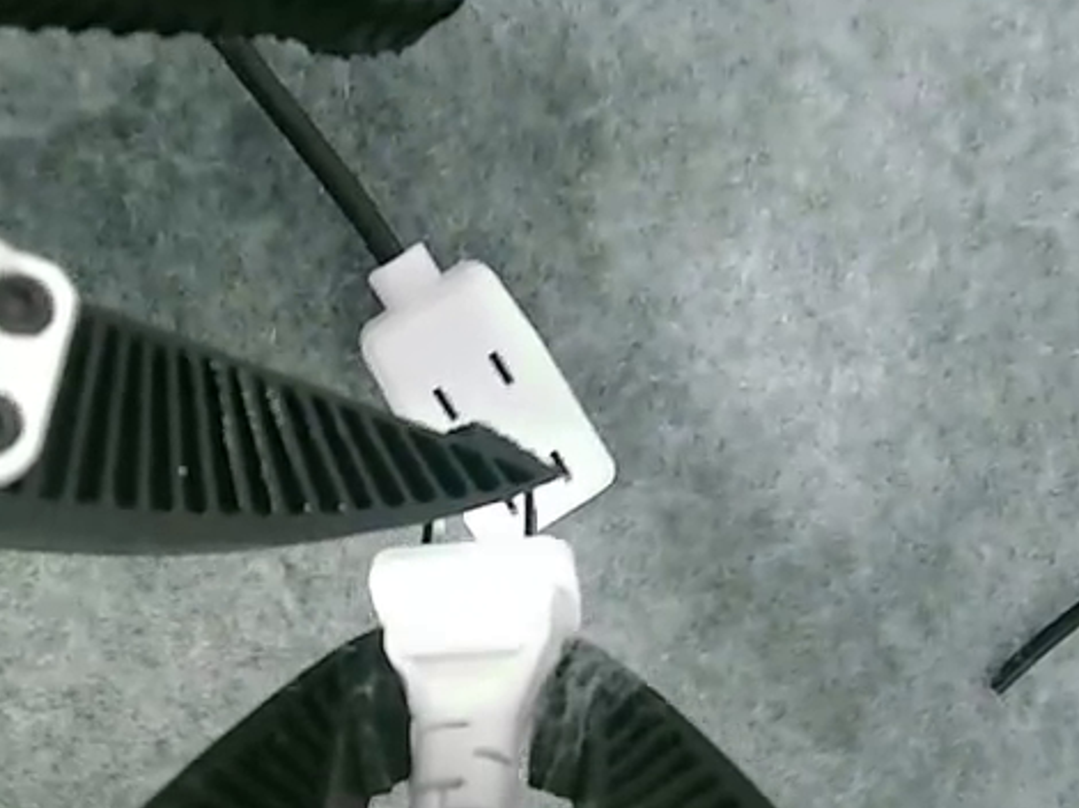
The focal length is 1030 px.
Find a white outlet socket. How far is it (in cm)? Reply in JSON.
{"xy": [476, 375], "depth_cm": 19.0}
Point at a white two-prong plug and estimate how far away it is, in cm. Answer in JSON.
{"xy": [469, 627], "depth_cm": 11.1}
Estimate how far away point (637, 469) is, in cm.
22.0
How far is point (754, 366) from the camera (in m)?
0.22
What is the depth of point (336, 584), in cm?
21.7
